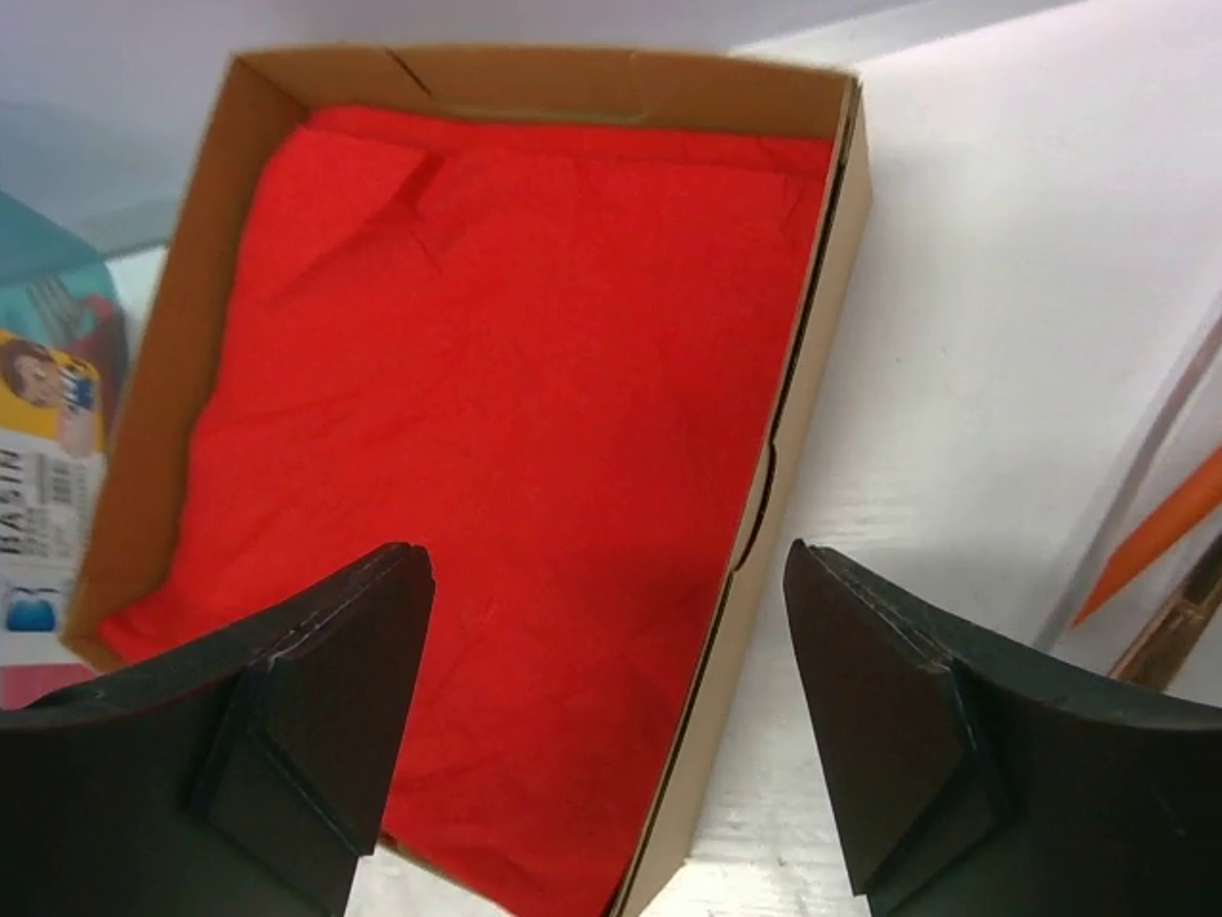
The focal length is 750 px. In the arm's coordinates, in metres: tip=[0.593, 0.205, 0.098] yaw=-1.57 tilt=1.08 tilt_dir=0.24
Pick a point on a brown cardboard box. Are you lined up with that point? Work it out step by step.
Brown cardboard box: at (506, 85)
Where the gripper would land if it went straight down: (679, 558)
Gap right in the picture ≈ -0.049 m
Gap up in the picture ≈ 0.144 m
Picture right, in the arm's axes = (cos(yaw), sin(yaw)) = (cos(-1.57), sin(-1.57)) = (0.001, -1.000)
Picture up, in the arm's axes = (-sin(yaw), cos(yaw)) = (1.000, 0.001)
Move = gap right * picture right + gap up * picture up = -0.049 * (0.001, -1.000) + 0.144 * (1.000, 0.001) = (0.144, 0.049) m
New position = tip + move = (0.593, 0.205) + (0.144, 0.049) = (0.737, 0.254) m
Length of the move = sqrt(0.144^2 + 0.049^2) = 0.152 m
Lined up (within 0.02 m)? 0.152 >= 0.02, so no
